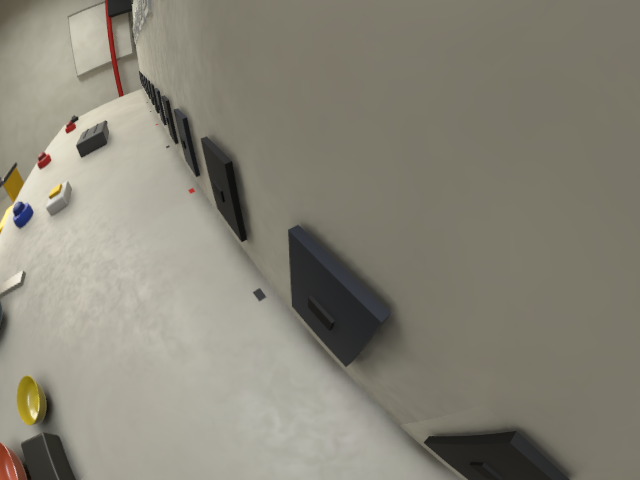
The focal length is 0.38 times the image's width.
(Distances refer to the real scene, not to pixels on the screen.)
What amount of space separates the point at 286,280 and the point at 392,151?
0.263 metres

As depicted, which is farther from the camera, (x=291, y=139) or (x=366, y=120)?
(x=291, y=139)

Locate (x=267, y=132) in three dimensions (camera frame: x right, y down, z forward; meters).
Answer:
(-0.045, -0.093, 0.192)

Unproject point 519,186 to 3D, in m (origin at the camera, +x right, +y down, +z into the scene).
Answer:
(0.074, -0.020, 0.067)

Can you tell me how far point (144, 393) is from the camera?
0.272m

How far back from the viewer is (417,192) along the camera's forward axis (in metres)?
0.108

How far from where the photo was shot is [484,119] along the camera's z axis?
0.219 feet

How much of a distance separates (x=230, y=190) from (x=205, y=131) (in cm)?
13.7

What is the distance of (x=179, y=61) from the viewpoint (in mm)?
323

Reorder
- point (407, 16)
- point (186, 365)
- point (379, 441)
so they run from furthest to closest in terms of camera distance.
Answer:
point (186, 365)
point (379, 441)
point (407, 16)

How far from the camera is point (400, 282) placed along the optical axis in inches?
5.82

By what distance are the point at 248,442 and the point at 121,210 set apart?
0.685 meters

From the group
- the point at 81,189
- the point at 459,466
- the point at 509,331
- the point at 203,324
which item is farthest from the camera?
the point at 81,189

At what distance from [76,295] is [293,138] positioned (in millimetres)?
623

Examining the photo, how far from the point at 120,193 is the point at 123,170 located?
0.178 m

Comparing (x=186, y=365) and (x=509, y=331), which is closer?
(x=509, y=331)

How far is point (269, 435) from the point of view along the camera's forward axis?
26.8cm

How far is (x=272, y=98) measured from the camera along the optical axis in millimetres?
163

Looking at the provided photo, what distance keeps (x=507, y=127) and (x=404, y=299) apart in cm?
12.1

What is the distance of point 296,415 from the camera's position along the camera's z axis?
29.3 cm

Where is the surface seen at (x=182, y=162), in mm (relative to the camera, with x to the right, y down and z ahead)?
(-479, -270, 724)

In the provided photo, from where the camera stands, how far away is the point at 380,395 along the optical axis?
0.270 m

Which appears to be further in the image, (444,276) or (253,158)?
(253,158)
